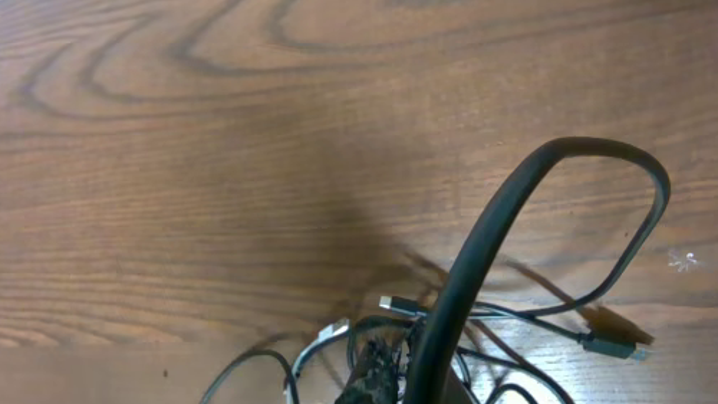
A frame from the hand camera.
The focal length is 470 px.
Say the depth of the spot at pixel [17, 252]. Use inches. About 19.7 in
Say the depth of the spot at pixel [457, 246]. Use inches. About 12.7 in
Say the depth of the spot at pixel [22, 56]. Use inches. About 18.8 in
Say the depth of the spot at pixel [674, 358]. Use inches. About 10.8 in
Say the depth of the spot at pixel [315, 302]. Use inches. About 14.5 in
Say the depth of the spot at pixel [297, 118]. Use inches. About 14.4 in
